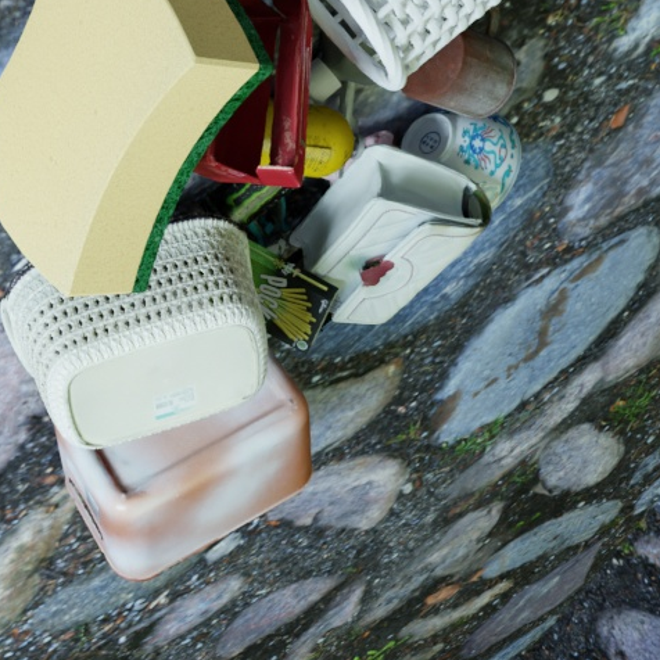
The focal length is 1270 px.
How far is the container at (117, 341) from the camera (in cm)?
120.8
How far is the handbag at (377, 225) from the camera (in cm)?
132.3
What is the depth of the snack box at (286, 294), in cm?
132.1
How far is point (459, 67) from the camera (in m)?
1.24
